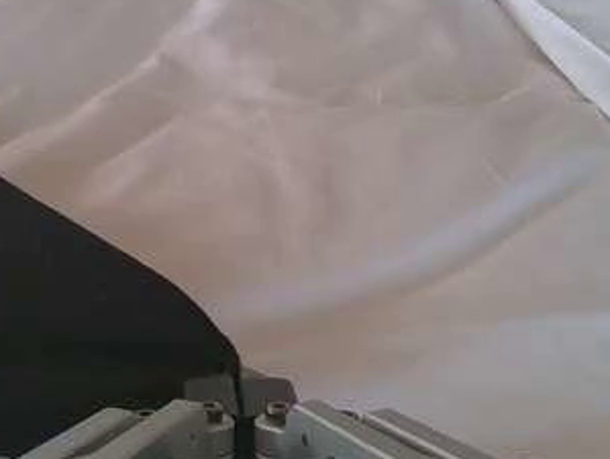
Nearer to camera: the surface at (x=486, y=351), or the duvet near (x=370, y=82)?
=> The surface at (x=486, y=351).
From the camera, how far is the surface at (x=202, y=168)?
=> 38.8 cm.
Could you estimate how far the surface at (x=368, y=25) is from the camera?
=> 54.6 cm.
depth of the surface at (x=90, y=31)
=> 51.6 cm.
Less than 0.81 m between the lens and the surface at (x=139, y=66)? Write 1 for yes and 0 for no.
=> 1
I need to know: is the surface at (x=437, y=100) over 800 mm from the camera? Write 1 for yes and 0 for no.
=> 0
